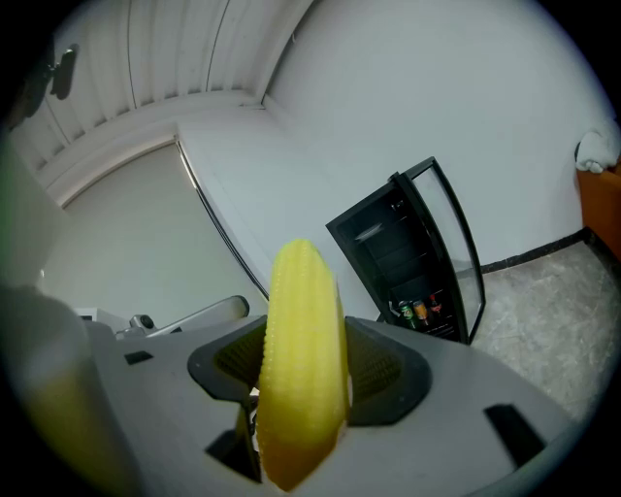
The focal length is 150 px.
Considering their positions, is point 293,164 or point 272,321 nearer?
point 272,321

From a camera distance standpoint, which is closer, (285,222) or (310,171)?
(285,222)

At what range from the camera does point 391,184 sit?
1.723 feet

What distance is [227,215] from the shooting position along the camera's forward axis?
0.857 m

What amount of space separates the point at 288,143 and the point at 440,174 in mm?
1354

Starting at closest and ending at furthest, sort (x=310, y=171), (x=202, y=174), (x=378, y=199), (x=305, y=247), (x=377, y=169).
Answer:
(x=305, y=247) < (x=378, y=199) < (x=202, y=174) < (x=377, y=169) < (x=310, y=171)

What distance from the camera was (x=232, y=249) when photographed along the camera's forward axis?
103.5cm

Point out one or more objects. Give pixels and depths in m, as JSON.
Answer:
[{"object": "yellow corn cob", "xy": [303, 359], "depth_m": 0.068}]

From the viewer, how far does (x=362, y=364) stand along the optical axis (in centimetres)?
7.1

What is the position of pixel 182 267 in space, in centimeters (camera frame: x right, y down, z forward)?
(-90.8, 15.2, 83.8)

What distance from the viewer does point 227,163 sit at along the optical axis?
953 millimetres

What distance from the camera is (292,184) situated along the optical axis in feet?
3.845

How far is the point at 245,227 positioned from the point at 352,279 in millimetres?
908

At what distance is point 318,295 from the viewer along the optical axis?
93 mm

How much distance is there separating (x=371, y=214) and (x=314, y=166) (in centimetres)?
90.1

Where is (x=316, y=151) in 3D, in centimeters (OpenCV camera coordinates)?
(5.2, -91.8, 129.0)

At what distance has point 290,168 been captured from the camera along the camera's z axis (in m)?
1.219

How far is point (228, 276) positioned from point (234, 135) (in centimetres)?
122.3
